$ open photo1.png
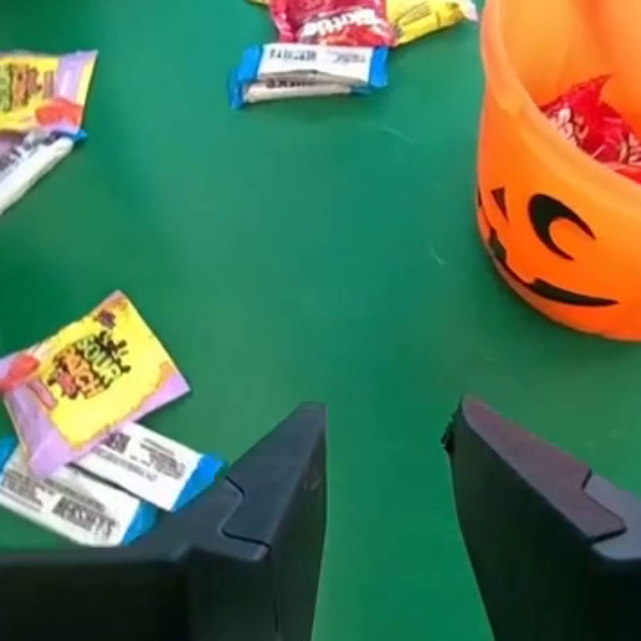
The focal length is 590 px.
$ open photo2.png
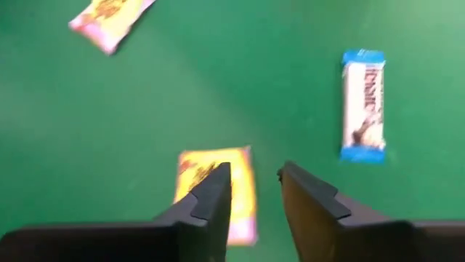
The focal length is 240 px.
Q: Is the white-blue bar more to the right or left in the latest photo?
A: Right.
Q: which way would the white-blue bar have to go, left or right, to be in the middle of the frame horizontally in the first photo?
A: Right.
